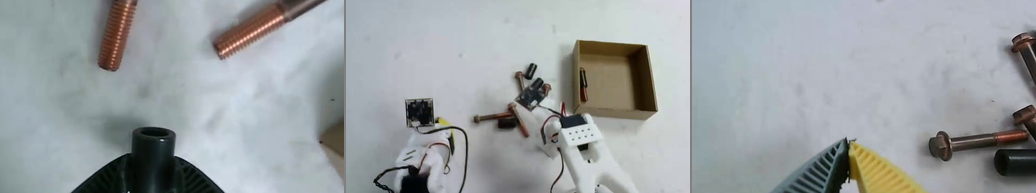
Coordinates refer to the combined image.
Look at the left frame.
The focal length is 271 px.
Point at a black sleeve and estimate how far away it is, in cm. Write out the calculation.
Pixel: (152, 140)
Endpoints: (130, 169), (173, 173)
Size in the image = √((173 - 130)² + (173 - 169)²) = 43 px
Real size ≈ 2.0 cm
Distance from the camera = focal length · real size / size in the image = 271 · 2.0 / 43 = 12.6 cm
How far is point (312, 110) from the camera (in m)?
0.135
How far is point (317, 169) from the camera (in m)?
0.150
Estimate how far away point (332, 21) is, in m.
0.121
